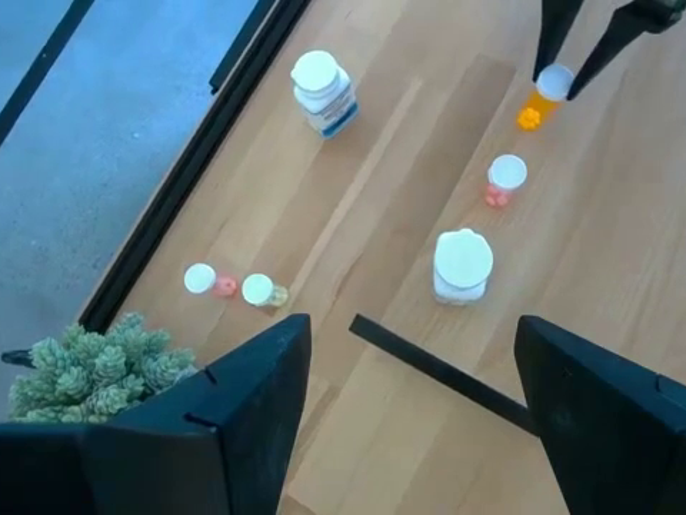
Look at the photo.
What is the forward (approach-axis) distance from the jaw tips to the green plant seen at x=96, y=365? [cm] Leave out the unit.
19.1
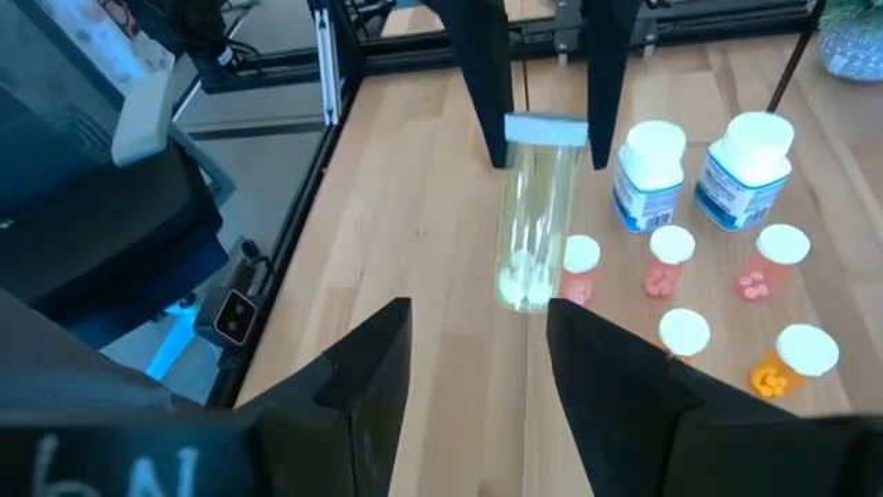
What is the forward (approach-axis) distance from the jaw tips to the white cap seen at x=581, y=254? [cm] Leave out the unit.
18.8
